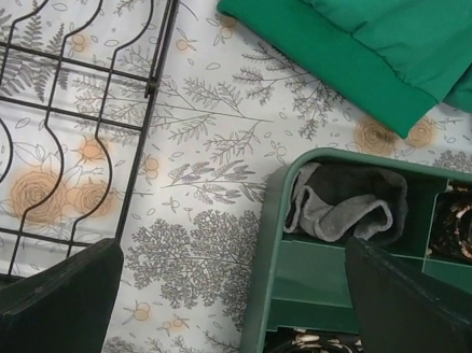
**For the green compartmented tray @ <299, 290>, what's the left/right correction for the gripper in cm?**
right 5.4 centimeters

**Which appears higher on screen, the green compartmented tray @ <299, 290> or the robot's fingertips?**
the robot's fingertips

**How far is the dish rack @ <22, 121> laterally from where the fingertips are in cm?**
left 16.1 centimeters

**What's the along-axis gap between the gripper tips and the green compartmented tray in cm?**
8.7 centimeters

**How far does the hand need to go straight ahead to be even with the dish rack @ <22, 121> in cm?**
16.3 centimeters

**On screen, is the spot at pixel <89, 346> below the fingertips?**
yes

